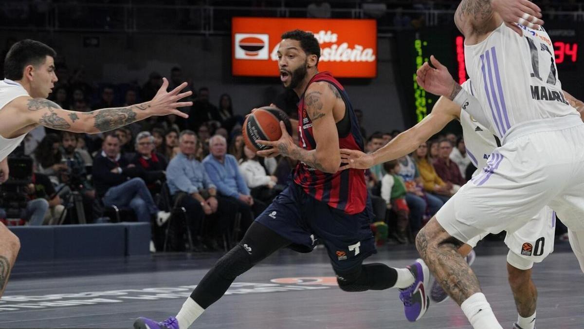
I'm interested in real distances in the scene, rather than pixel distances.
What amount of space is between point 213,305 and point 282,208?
196 cm

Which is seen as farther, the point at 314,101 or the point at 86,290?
the point at 86,290

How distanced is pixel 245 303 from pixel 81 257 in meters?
5.15

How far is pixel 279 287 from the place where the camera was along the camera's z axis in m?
8.77

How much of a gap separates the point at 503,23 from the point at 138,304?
4268 mm

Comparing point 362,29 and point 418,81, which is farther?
point 362,29

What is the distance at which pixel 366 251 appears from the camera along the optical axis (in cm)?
578

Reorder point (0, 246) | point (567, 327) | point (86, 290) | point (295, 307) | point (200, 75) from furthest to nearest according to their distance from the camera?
point (200, 75) > point (86, 290) > point (295, 307) > point (567, 327) > point (0, 246)

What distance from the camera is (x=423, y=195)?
15125mm

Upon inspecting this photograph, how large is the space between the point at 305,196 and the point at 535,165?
178cm

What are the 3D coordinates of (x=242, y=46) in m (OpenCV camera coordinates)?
(-1.12, -2.68, 19.91)

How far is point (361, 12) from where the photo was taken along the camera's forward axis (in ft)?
67.5

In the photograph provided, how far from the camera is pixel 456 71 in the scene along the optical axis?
1744 cm

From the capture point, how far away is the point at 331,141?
5449 millimetres

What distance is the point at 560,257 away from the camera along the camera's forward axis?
1254 cm

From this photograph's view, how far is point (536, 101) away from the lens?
454cm

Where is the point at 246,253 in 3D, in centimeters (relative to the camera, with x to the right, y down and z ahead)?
(-29, 56, 556)

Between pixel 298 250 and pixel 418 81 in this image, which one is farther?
pixel 298 250

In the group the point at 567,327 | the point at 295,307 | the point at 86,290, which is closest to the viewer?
the point at 567,327

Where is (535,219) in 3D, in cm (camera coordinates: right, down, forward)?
(158, 35, 571)

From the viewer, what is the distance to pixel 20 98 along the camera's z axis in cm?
527

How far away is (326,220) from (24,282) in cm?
483

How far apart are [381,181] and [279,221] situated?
912 centimetres
